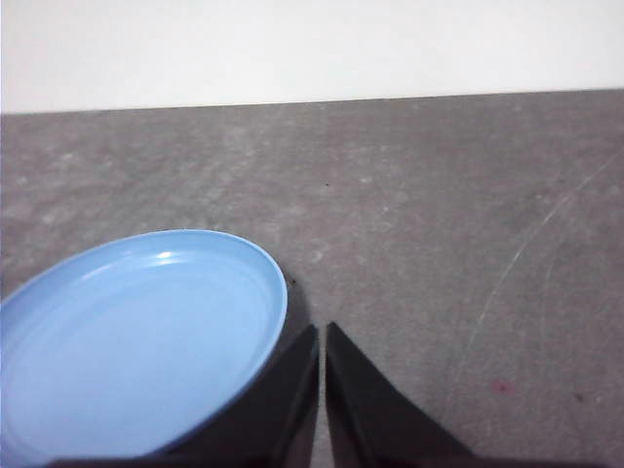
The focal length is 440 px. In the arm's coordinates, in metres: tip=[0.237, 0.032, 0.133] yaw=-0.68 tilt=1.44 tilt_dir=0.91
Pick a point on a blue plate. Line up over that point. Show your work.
Blue plate: pixel (137, 335)
Where the gripper would land: below the picture
Offset right in the picture: about -0.140 m
Offset up in the picture: about 0.134 m
Picture right, in the arm's axes = (cos(yaw), sin(yaw)) = (cos(-0.68), sin(-0.68)) = (0.778, -0.629)
Picture up, in the arm's axes = (-sin(yaw), cos(yaw)) = (0.629, 0.778)
Move = offset right * picture right + offset up * picture up = -0.140 * (0.778, -0.629) + 0.134 * (0.629, 0.778) = (-0.025, 0.192) m
New position = tip + move = (0.237, 0.032) + (-0.025, 0.192) = (0.212, 0.224) m
Distance to move = sqrt((-0.025)^2 + 0.192^2) = 0.194 m
Lined up before moving (within 0.02 m)? 0.194 >= 0.02, so no
